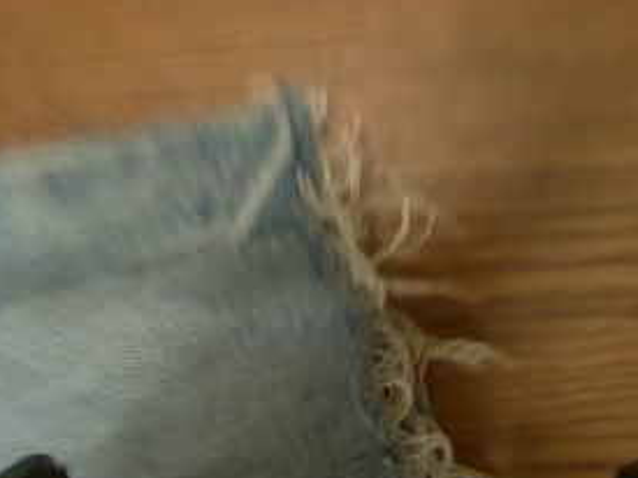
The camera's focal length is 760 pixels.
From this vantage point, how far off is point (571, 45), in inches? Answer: Somewhere near 6.1 in.
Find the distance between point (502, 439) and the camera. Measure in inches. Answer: Approximately 6.1 in.
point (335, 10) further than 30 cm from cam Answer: nope
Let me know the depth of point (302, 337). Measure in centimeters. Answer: Around 15.8 cm.
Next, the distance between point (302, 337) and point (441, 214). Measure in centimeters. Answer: Approximately 3.9 cm.
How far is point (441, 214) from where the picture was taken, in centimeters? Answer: Roughly 15.6 cm from the viewpoint.
